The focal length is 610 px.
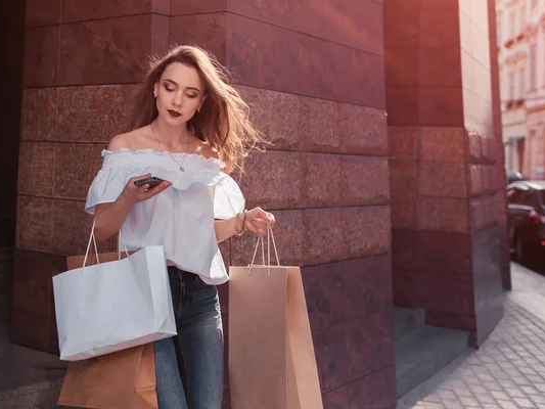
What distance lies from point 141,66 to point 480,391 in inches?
152

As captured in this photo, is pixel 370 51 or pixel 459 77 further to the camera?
pixel 459 77

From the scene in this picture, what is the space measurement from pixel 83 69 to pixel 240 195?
1.78 m

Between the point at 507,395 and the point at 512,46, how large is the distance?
38.3 meters

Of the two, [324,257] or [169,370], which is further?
[324,257]

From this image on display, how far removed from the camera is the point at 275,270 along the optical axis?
2.38 meters

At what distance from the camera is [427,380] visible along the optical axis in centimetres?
556

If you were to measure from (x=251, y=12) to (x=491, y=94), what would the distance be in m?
5.70

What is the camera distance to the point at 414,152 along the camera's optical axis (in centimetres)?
673

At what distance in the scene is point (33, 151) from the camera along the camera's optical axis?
4095 mm

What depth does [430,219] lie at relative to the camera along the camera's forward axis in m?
6.79

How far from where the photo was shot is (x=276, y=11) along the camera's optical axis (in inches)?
156

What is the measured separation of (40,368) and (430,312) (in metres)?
4.50

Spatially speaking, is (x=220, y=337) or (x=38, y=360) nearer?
(x=220, y=337)

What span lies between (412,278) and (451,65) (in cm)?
238

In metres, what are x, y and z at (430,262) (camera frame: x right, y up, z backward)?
(1.76, -0.64, -6.84)

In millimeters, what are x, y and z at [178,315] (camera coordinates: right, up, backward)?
(-363, -428, -2363)

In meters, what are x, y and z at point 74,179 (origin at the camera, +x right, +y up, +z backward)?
(-1.25, 0.16, -3.86)

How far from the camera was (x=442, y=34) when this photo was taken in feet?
22.3

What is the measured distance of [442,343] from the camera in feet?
20.1

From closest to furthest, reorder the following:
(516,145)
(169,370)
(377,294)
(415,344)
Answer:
(169,370) → (377,294) → (415,344) → (516,145)

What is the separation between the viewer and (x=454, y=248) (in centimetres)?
673

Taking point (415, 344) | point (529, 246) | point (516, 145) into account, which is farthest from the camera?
point (516, 145)
